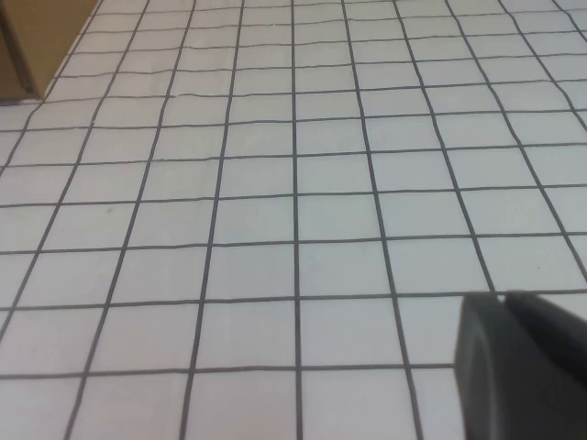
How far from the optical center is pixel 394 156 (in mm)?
355

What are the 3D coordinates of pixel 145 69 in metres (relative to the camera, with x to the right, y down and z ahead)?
(-0.115, -0.128, 0.455)

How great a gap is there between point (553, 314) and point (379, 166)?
0.26m

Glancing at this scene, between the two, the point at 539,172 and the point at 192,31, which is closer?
the point at 539,172

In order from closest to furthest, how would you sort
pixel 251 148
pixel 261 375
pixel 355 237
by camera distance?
pixel 261 375
pixel 355 237
pixel 251 148

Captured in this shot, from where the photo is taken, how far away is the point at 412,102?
40.0 centimetres

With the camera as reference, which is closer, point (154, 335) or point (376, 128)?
point (154, 335)

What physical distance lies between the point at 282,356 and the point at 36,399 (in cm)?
10.9

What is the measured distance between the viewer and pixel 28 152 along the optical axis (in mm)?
378

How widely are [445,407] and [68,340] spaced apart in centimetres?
17.4

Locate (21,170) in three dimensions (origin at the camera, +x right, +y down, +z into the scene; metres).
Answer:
(-0.172, -0.037, 0.364)

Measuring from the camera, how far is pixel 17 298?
0.29m

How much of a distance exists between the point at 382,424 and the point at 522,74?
306mm

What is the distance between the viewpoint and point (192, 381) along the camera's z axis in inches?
9.68

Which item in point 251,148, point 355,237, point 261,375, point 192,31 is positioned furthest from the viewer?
point 192,31

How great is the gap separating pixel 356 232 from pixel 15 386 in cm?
18.3

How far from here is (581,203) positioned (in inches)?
12.43

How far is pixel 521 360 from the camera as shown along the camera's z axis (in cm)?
7.3

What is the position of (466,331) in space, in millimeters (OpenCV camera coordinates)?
(35, 20, 108)

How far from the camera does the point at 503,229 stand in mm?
304

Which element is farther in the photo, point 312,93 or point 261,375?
point 312,93

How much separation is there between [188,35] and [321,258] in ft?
0.97

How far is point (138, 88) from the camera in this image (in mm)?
433
